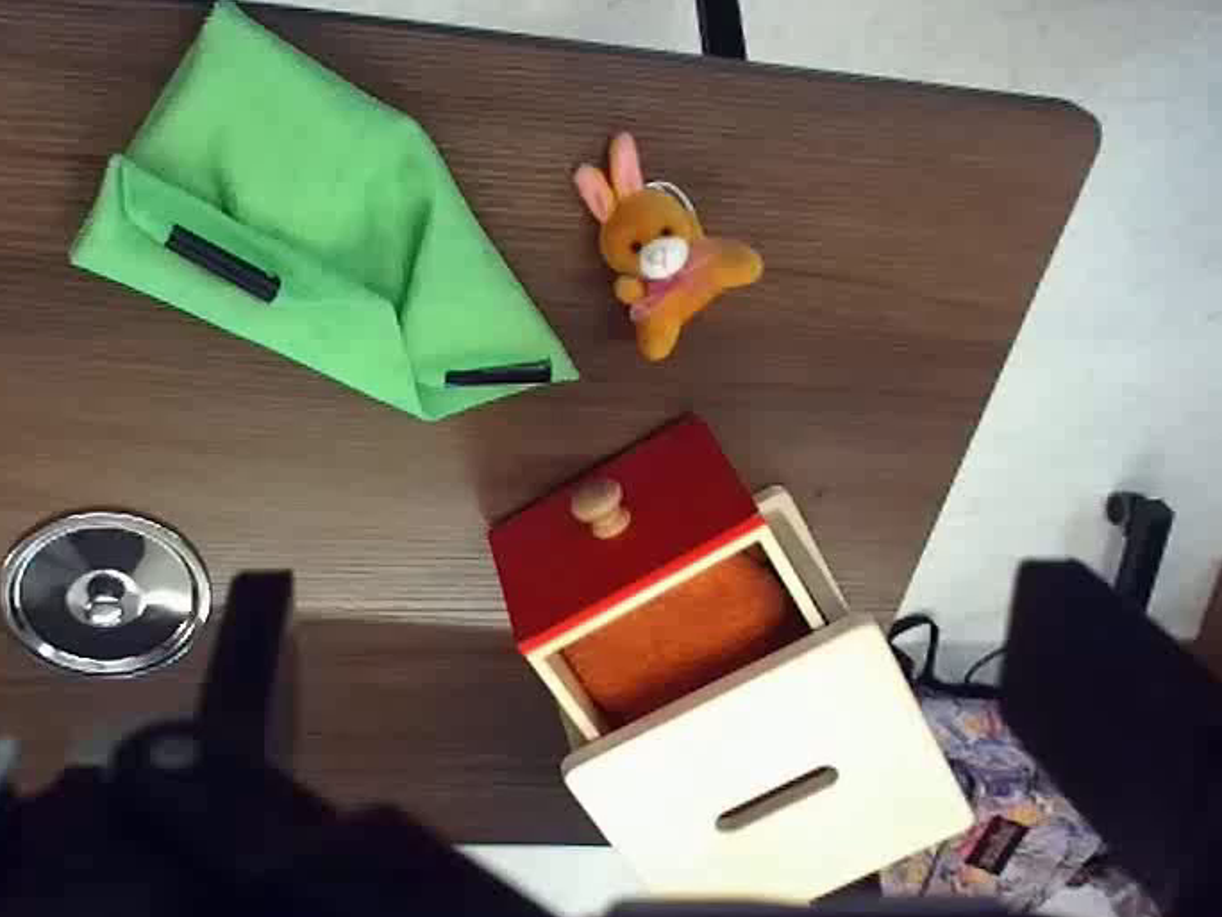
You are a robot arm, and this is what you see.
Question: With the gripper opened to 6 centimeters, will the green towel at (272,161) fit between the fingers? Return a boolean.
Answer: False

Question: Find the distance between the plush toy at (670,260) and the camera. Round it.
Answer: About 50 centimeters from the camera.

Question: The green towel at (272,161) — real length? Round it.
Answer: 17 centimeters.

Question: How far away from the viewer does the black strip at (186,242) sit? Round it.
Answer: Approximately 48 centimeters.

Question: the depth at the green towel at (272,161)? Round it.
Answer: 50 centimeters.

